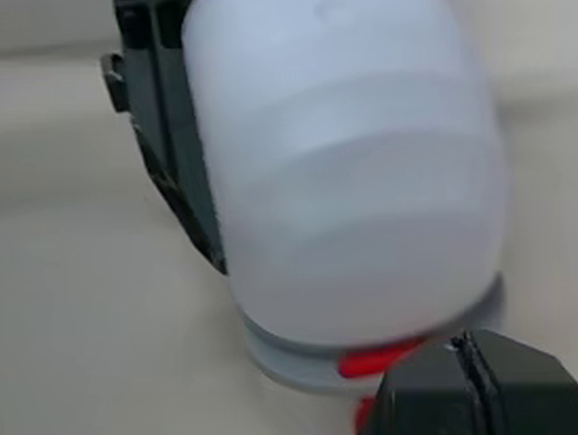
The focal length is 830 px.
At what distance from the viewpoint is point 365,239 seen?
12.0 centimetres

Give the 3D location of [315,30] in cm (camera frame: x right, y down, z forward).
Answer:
(0.4, -2.8, 13.1)

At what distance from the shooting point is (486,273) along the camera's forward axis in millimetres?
127

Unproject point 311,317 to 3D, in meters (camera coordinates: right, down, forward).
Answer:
(0.004, 0.016, 0.127)

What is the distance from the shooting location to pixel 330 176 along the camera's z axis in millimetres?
119

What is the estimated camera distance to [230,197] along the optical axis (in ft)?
0.418

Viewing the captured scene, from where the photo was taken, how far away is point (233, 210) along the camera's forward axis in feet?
0.418

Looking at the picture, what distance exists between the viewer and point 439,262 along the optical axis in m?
0.122

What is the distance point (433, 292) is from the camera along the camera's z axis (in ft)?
0.408

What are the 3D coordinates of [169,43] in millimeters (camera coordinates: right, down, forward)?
(-25, -37, 184)

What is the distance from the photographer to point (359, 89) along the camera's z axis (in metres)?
0.123

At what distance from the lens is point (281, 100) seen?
124 mm
